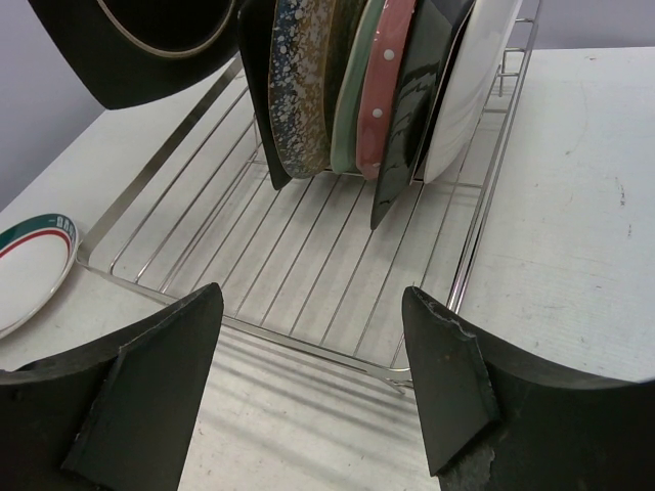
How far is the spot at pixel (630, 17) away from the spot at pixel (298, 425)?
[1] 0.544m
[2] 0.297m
[1]

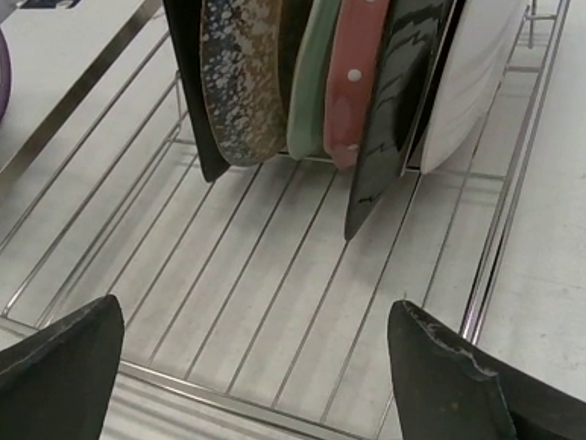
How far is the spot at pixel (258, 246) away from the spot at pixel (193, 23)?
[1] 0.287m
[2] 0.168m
[2]

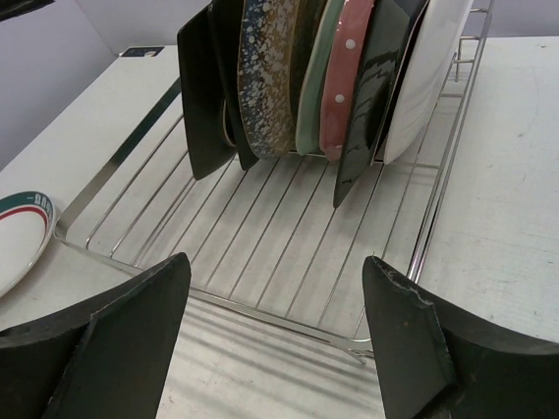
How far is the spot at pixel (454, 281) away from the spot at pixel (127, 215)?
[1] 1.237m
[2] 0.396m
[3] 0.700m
[2]

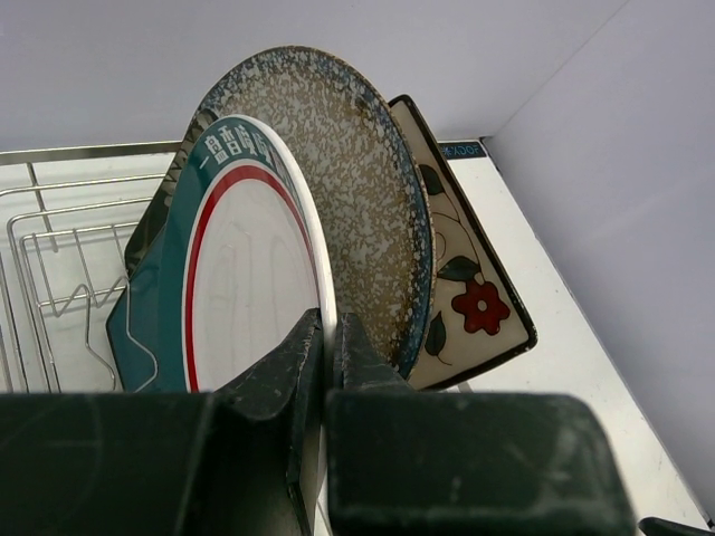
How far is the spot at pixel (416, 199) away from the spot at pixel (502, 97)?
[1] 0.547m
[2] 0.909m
[1]

